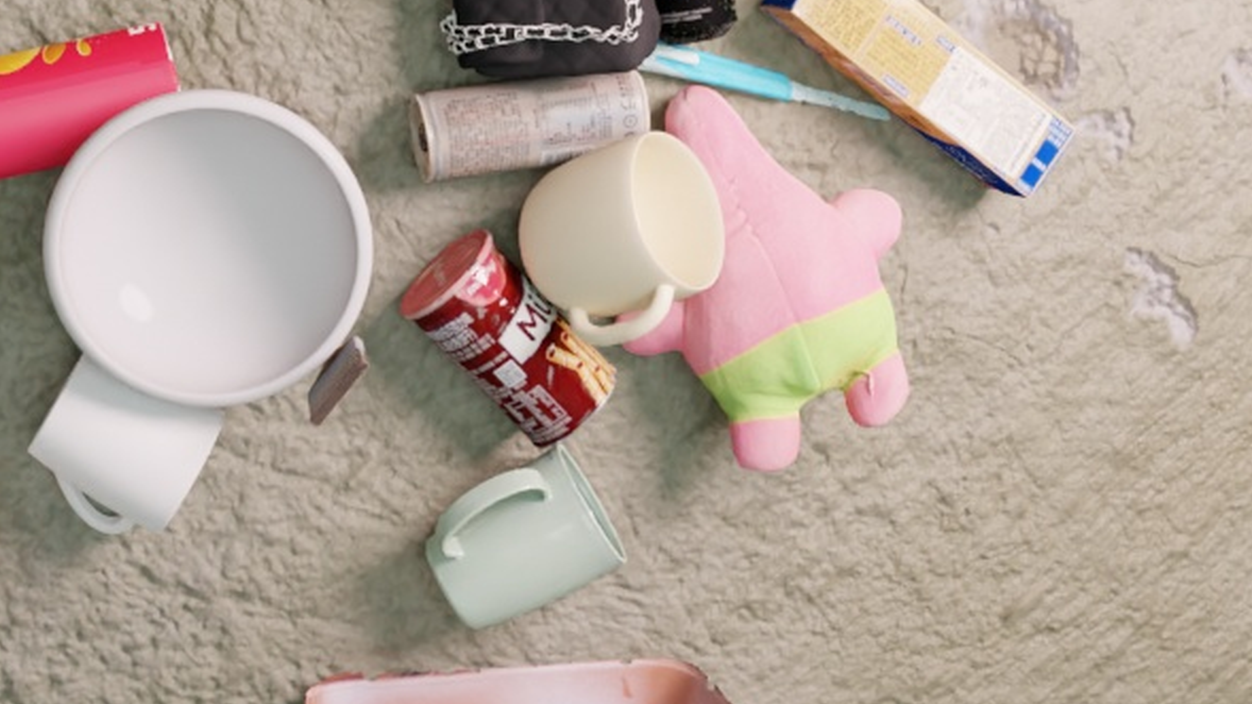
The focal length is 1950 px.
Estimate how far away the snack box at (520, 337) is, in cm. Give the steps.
Endpoints: (431, 260), (583, 422)
Physical span ≈ 13.4 cm
Span in the image = √((583 - 431)² + (422 - 260)²) = 222 px
Distance from the camera = focal length · physical span / span in the image = 1950 · 13.4 / 222 = 117.7 cm
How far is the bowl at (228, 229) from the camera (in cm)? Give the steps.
Endpoints: (42, 248), (373, 248)
Physical span ≈ 18.4 cm
Span in the image = 373 - 42 = 331 px
Distance from the camera = focal length · physical span / span in the image = 1950 · 18.4 / 331 = 108.4 cm
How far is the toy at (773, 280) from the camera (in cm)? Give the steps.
Endpoints: (737, 113), (740, 464)
Physical span ≈ 21.5 cm
Span in the image = √((740 - 737)² + (464 - 113)²) = 351 px
Distance from the camera = focal length · physical span / span in the image = 1950 · 21.5 / 351 = 119.4 cm
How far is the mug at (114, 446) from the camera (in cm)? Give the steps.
Endpoints: (46, 414), (192, 488)
Physical span ≈ 9.5 cm
Span in the image = √((192 - 46)² + (488 - 414)²) = 164 px
Distance from the camera = focal length · physical span / span in the image = 1950 · 9.5 / 164 = 113.0 cm
